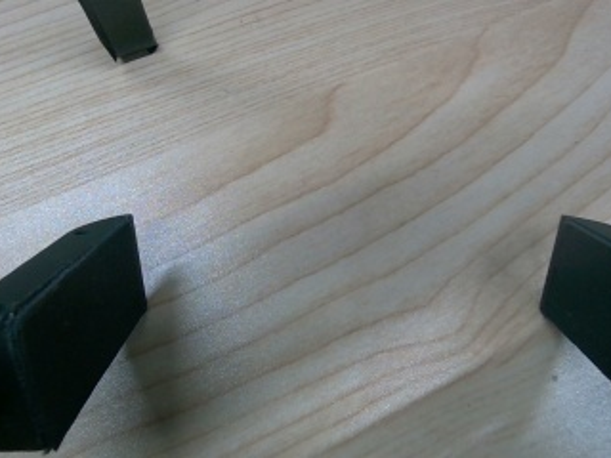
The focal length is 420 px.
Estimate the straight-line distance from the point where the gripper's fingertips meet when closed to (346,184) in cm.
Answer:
4.3

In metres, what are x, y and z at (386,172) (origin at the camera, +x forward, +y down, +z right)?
(0.151, -0.020, 0.030)

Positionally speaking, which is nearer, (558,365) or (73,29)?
(558,365)

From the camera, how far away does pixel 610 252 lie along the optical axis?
7.8 centimetres

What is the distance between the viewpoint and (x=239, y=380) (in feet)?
0.409

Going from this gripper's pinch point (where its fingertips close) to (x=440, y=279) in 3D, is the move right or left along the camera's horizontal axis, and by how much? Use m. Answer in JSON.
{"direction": "right", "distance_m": 0.034}

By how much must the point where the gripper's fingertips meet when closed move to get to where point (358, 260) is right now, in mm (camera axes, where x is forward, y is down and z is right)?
(26, 3, 7)

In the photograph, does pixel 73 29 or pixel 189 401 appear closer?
pixel 189 401

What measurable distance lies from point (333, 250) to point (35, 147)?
119 millimetres

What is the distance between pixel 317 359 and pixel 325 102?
9.6 cm

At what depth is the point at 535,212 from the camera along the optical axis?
0.146 m

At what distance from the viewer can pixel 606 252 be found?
7.9 centimetres

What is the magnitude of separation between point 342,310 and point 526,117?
0.340 ft

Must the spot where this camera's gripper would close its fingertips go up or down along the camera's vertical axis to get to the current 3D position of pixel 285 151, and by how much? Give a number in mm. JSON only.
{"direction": "up", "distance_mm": 36}

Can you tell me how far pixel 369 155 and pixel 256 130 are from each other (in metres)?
0.043

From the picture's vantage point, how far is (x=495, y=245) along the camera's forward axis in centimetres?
14.2

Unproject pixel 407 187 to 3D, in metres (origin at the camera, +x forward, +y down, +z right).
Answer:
(0.149, -0.015, 0.037)

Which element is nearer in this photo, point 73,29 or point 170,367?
point 170,367

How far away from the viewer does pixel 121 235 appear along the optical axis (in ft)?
0.282

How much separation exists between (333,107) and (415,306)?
80mm

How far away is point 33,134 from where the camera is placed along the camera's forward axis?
0.519ft

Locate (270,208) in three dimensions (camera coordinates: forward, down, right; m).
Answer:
(0.146, -0.007, -0.012)

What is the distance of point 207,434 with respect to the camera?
0.389ft

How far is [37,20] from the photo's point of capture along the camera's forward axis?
181 millimetres
